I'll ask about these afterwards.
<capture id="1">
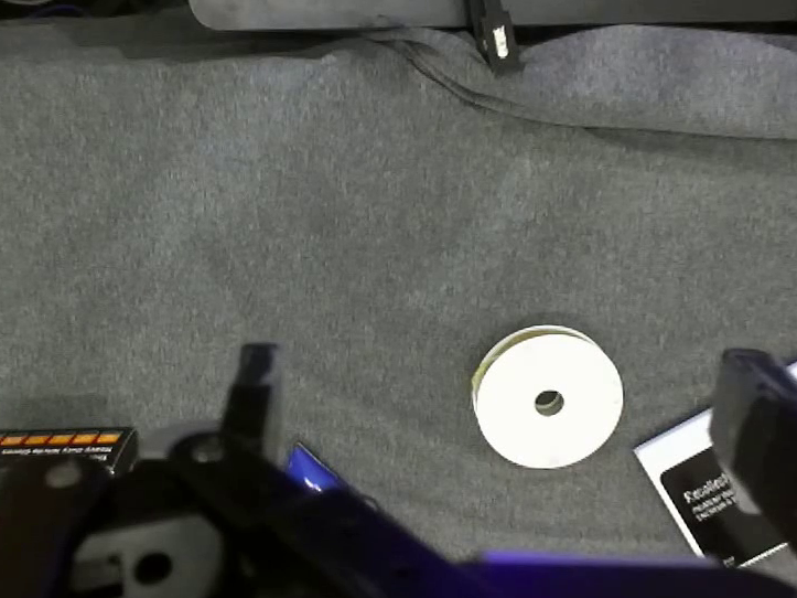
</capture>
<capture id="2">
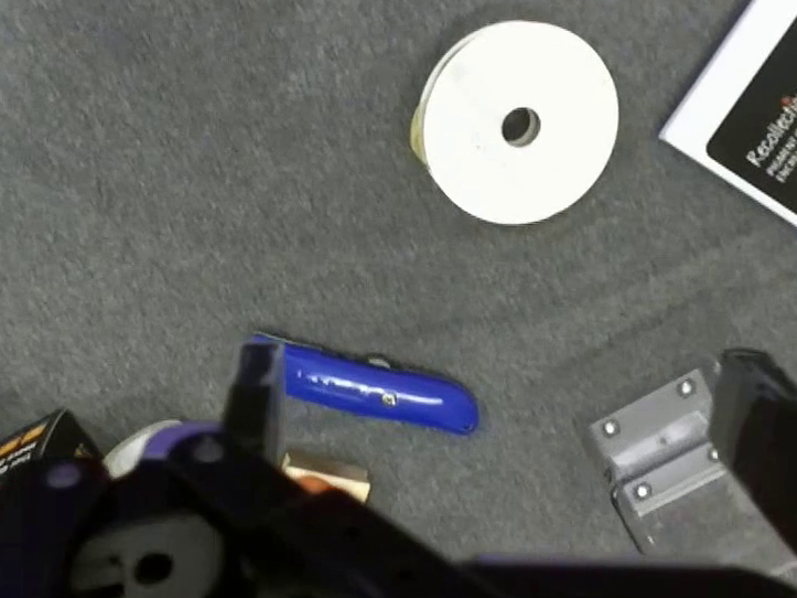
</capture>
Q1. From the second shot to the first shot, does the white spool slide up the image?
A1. no

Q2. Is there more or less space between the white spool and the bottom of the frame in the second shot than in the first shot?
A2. more

